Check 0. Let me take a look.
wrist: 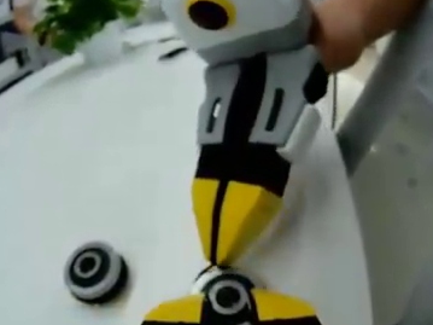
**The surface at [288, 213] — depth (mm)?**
About 185 mm from the camera.

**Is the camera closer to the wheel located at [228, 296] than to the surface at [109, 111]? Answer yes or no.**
Yes

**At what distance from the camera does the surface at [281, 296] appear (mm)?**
The surface at [281, 296] sits about 93 mm away.

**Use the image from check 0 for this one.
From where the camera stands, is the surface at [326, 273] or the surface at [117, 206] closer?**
The surface at [326, 273] is nearer the lens.

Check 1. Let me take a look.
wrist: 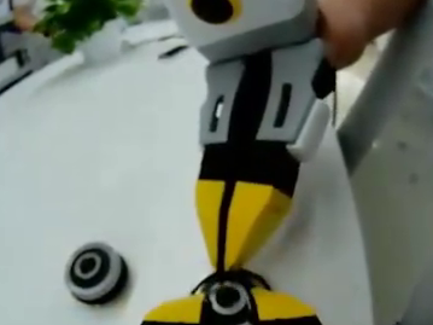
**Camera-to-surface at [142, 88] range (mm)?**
431 mm from the camera.

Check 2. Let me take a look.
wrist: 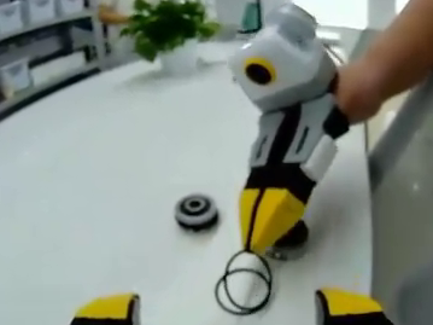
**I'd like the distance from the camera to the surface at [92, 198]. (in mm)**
Estimated at 298 mm.

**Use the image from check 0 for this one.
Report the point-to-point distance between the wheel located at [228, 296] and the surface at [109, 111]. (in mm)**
Around 340 mm.

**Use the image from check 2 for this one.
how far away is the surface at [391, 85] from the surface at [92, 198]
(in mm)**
approx 368 mm

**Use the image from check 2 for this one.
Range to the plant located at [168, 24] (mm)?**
765 mm from the camera.

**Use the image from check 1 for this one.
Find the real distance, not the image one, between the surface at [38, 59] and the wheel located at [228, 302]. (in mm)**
About 2579 mm, straight-line.

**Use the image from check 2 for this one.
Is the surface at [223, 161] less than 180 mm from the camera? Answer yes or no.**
No

